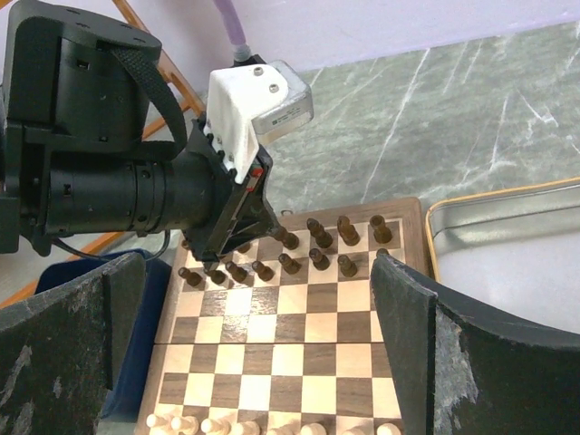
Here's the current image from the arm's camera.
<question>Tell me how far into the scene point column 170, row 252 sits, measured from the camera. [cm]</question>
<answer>52.0 centimetres, roughly.</answer>
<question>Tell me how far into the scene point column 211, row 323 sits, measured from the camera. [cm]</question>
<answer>41.3 centimetres, roughly.</answer>
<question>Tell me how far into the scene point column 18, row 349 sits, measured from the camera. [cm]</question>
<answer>7.5 centimetres, roughly.</answer>
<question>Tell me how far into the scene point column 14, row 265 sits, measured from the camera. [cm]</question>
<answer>63.9 centimetres, roughly.</answer>
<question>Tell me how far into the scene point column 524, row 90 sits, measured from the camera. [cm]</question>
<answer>44.3 centimetres, roughly.</answer>
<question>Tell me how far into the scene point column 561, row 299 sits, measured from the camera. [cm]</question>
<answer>33.0 centimetres, roughly.</answer>
